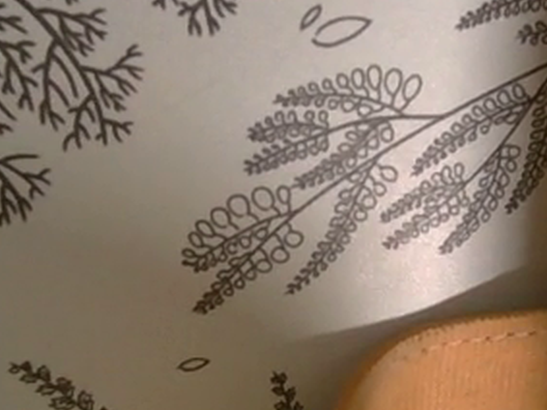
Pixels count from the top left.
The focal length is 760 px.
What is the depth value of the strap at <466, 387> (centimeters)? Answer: 9.0 cm
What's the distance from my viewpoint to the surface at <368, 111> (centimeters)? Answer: 8.0 cm
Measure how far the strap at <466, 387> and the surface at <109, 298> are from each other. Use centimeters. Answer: 4.4 cm
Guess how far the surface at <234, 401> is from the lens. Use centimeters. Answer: 8.8 cm
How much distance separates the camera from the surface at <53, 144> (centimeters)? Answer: 7.3 cm
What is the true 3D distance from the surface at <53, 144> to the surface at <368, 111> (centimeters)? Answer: 3.2 cm
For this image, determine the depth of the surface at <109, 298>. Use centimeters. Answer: 7.9 cm
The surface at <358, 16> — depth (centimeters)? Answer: 7.7 cm
